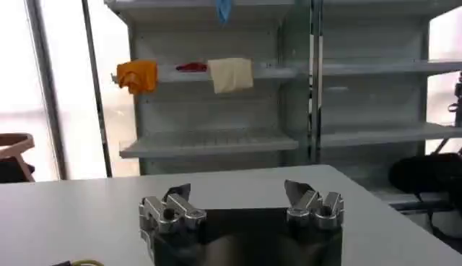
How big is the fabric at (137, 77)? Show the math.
Real size ≈ 18.8 cm
Edges: (117, 77), (157, 77)
Size in the image = 157 - 117 = 40 px
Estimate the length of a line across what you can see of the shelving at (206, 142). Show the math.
Real size ≈ 87.9 cm
Edges: (129, 146), (292, 139)
Size in the image = √((292 - 129)² + (146 - 139)²) = 163 px
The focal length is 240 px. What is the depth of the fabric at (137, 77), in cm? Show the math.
Distance = focal length · real size / size in the image = 240 · 18.8 / 40 = 112.8 cm
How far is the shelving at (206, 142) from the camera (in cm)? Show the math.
Distance = focal length · real size / size in the image = 240 · 87.9 / 163 = 129.4 cm
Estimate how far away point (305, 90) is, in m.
1.12
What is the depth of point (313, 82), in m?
1.07
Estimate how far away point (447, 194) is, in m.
1.24
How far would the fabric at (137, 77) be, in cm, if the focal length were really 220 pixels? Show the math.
Distance = focal length · real size / size in the image = 220 · 18.8 / 40 = 103.4 cm
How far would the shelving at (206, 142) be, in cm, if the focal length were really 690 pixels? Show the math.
Distance = focal length · real size / size in the image = 690 · 87.9 / 163 = 372.1 cm
